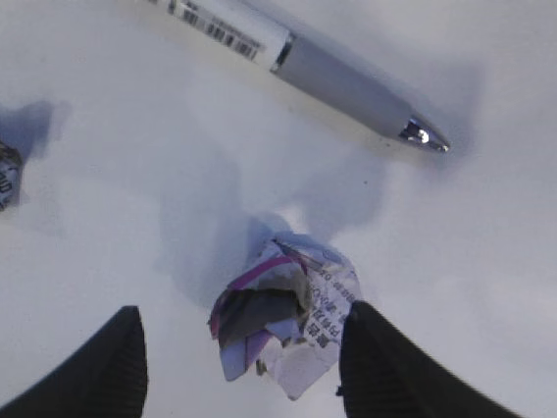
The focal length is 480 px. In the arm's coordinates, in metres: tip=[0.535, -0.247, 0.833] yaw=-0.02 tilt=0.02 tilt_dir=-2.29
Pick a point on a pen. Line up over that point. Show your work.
Pen: at (233, 24)
Spot straight below the gripper: (240, 287)
Offset right in the image ≈ -0.002 m
Offset up in the image ≈ 0.066 m
Image right, in the arm's axes = (cos(yaw), sin(yaw)) = (cos(-0.02), sin(-0.02)) = (1.000, -0.020)
Image up, in the arm's axes = (-sin(yaw), cos(yaw)) = (0.020, 1.000)
Move = offset right × image right + offset up × image up = -0.002 × (1.000, -0.020) + 0.066 × (0.020, 1.000) = (-0.001, 0.066) m
Target = tip + move = (0.535, -0.247) + (-0.001, 0.066) = (0.534, -0.181) m
Distance to move = √((-0.001)² + 0.066²) = 0.066 m
Lined up before moving (within 0.02 m)? 0.066 ≥ 0.02, so no
